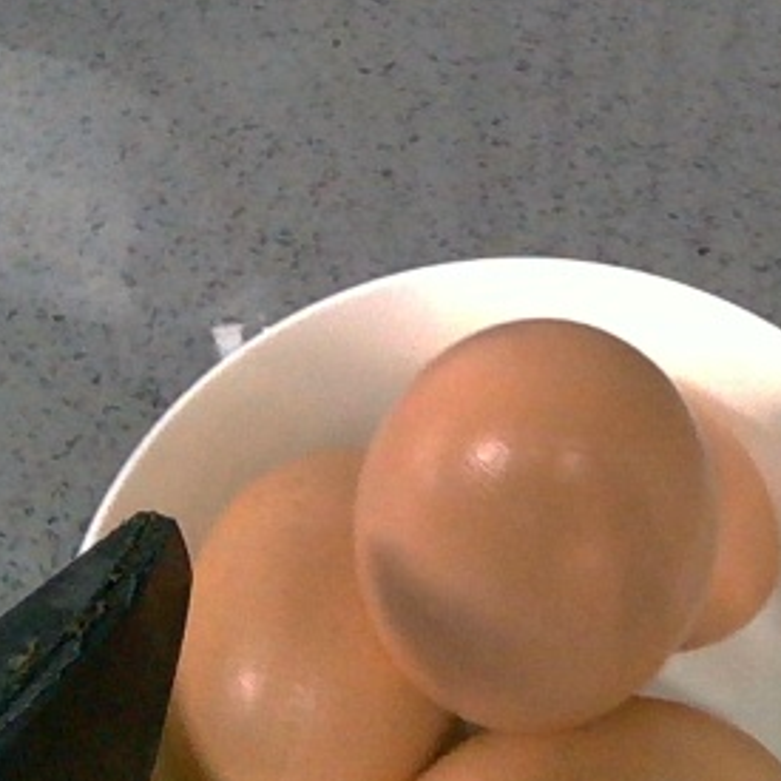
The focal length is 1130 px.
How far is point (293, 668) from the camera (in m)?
0.142
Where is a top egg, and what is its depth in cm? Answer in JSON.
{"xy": [538, 506], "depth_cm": 11.6}
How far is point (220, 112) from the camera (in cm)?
28.4
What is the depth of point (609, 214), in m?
0.259
